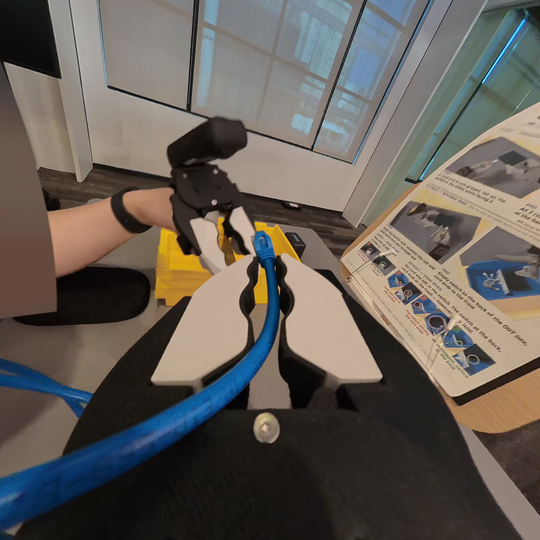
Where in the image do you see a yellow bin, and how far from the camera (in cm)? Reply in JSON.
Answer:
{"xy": [175, 274], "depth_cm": 38.4}

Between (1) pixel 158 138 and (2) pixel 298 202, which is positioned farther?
(2) pixel 298 202

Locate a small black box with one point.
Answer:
(295, 242)

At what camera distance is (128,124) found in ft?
7.43

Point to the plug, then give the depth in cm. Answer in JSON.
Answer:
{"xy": [263, 245], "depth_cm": 14.6}

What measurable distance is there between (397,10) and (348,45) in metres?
0.58

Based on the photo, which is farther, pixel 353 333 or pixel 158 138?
pixel 158 138

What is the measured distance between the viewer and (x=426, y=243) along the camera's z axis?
0.37 metres

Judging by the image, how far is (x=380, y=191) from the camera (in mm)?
3372

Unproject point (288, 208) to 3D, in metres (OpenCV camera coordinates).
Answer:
(0.269, -0.876, 3.216)

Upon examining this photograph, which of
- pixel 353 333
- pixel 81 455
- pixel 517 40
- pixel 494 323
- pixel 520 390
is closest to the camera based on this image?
pixel 81 455

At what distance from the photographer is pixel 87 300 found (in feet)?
1.24

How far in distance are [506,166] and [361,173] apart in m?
3.44

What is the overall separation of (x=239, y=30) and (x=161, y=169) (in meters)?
1.53

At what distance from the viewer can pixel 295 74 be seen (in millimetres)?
2467

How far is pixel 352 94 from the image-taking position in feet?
9.02

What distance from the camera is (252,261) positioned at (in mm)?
120

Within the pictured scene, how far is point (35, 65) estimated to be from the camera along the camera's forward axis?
921mm

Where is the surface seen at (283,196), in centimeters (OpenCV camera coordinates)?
(19.1, -104.8, 324.2)

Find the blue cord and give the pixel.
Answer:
(270, 292)

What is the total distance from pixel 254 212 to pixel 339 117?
1634mm
